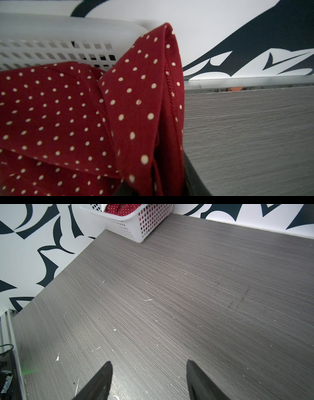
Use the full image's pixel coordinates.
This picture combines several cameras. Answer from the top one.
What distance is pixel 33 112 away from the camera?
131mm

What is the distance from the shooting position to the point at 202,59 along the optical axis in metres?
0.187

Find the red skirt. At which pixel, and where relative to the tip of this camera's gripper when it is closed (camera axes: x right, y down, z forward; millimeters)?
(85, 110), offset (-89, -32, 36)

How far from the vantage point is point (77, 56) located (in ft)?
0.407

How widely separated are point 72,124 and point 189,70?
19.5 centimetres

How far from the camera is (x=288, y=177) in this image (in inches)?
7.32

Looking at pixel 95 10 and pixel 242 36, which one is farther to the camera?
pixel 242 36

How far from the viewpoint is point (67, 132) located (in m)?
0.128

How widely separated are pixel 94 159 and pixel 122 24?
0.445 ft

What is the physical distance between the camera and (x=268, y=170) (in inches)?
7.32

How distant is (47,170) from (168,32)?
0.187 m

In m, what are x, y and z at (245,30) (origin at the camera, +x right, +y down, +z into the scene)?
(0.109, -0.077, 0.142)

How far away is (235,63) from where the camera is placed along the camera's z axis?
208 millimetres

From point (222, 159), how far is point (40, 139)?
0.822ft

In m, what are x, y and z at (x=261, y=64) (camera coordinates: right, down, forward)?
(0.203, -0.055, 0.220)

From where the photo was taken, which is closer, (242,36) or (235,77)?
(242,36)

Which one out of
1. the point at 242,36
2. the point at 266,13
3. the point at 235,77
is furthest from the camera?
the point at 235,77

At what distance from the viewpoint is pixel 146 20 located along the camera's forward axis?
0.116 meters
